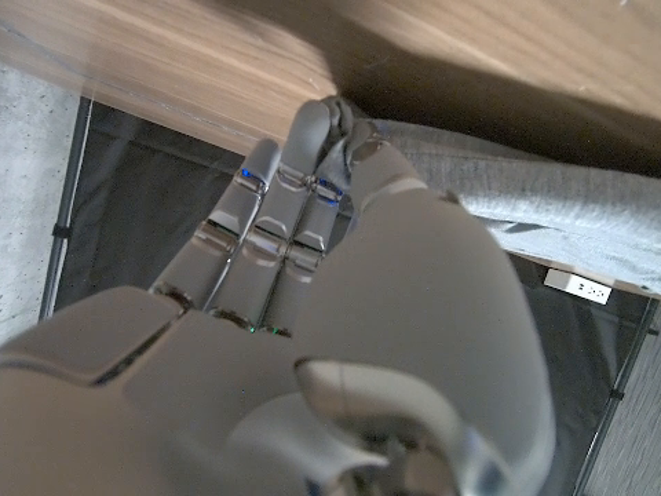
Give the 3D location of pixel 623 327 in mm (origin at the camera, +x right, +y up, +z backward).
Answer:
(859, -218, -976)

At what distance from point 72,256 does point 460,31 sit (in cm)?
81.7

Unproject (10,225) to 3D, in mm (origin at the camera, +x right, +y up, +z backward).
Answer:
(-693, 46, -604)

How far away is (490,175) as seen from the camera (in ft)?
0.429

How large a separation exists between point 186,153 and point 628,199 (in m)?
0.714

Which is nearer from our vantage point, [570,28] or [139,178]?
[570,28]

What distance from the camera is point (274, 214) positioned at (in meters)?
0.112

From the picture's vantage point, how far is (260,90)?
0.769 feet

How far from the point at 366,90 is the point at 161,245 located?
2.123ft

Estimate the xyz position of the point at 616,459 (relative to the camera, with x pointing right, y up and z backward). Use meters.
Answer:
(1.280, -0.884, -1.473)

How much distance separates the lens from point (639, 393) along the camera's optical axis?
1.465 m

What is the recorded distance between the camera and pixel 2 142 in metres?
0.544

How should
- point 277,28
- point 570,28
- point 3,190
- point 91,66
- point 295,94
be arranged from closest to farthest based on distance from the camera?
1. point 570,28
2. point 277,28
3. point 295,94
4. point 91,66
5. point 3,190

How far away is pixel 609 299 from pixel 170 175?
1240 mm

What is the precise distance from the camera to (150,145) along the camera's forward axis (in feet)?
2.110

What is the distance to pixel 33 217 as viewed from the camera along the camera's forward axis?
25.29 inches

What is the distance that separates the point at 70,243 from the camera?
2.070ft

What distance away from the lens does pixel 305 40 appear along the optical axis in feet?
0.482

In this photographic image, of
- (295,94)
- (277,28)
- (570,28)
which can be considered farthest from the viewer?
(295,94)

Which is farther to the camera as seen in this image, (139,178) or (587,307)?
(587,307)

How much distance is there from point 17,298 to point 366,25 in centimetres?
94.7

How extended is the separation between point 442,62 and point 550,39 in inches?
1.46

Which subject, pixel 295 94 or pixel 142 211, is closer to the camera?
pixel 295 94
